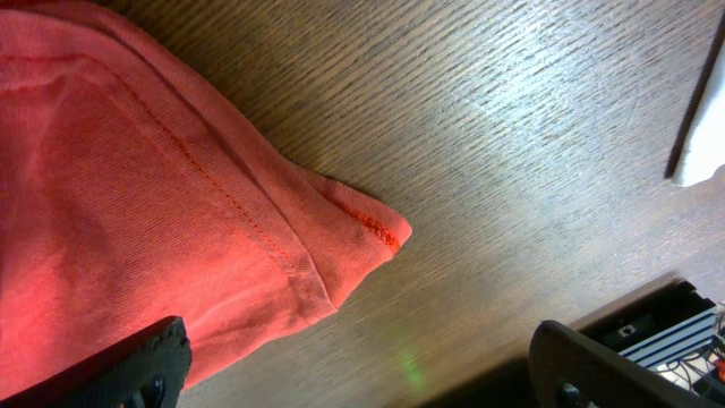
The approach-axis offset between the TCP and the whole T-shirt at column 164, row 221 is 3.8 centimeters.
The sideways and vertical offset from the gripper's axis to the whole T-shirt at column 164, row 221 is 6.6 centimeters to the left and 1.4 centimeters up.
